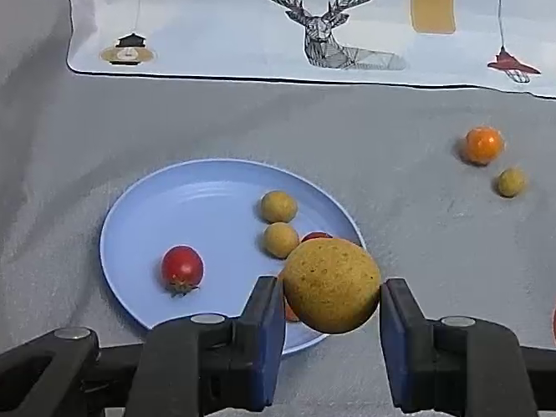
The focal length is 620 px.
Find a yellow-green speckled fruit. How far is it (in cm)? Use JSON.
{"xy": [330, 282], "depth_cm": 14.3}
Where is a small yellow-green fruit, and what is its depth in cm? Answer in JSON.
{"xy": [510, 181], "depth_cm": 57.5}
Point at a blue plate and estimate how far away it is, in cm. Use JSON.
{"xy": [170, 219], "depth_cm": 46.9}
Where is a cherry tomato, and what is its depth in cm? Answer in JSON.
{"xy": [182, 267], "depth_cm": 41.3}
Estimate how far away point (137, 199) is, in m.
0.464
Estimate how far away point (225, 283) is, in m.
0.434
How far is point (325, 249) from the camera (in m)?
0.151
